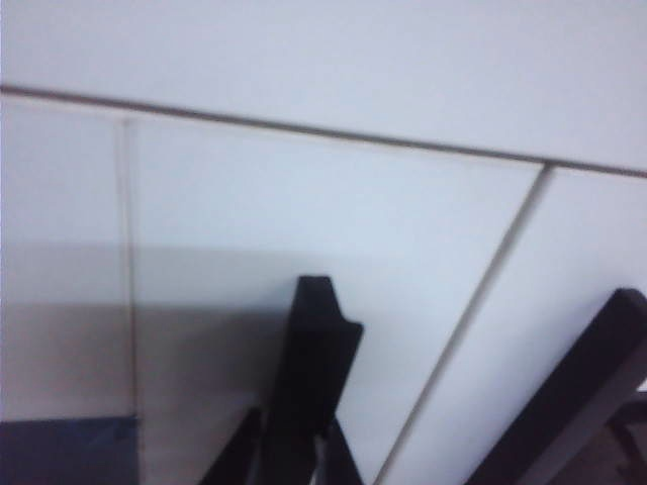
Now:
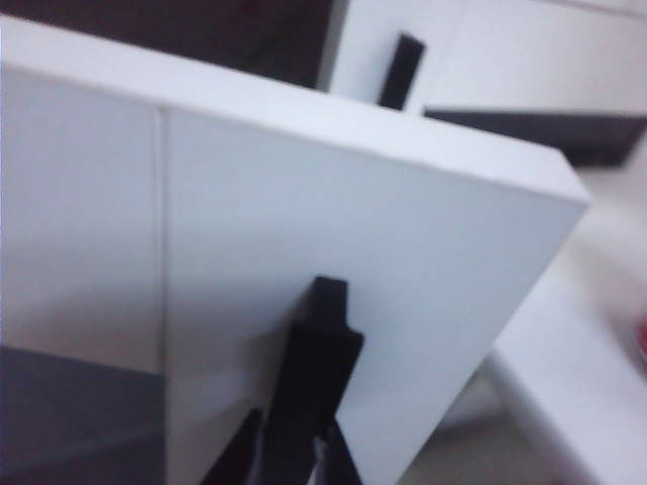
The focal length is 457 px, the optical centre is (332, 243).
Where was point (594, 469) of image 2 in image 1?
out of view
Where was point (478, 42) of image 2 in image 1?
out of view
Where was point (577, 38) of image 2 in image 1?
out of view
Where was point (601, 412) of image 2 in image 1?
out of view
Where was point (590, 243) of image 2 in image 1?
out of view
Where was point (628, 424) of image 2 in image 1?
out of view
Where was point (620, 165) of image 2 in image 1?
out of view
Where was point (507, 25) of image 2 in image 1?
out of view
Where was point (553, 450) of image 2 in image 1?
out of view
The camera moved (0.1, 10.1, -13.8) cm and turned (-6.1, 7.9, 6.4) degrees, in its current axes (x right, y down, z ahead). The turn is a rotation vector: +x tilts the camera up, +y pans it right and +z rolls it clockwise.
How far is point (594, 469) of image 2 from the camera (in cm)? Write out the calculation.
Match in image 1: out of view, so can't triangulate
Estimated depth ≈ 16.4 cm
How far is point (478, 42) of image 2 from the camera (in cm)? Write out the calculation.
Match in image 1: out of view, so can't triangulate
Estimated depth ≈ 26.6 cm
